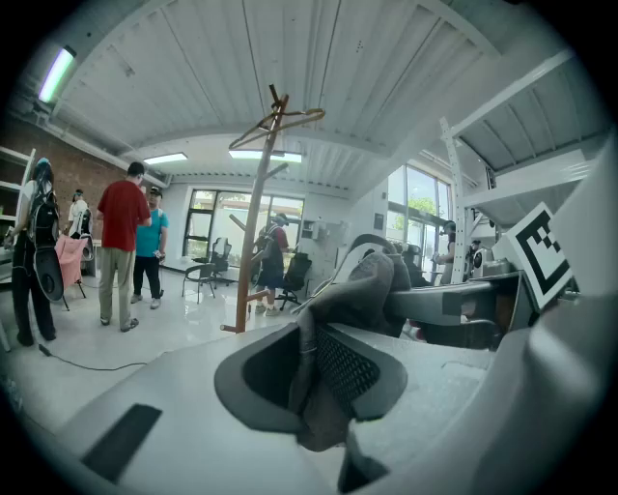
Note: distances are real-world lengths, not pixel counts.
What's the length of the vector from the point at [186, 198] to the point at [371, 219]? 5.55 m
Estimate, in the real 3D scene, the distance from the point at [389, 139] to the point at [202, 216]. 4.94 m
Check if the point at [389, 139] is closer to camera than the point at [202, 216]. Yes
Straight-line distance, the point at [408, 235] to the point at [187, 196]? 7.12 m
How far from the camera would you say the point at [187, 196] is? 3.62 m
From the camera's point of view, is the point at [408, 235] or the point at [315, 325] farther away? The point at [408, 235]
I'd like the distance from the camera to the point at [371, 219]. 3.84 m
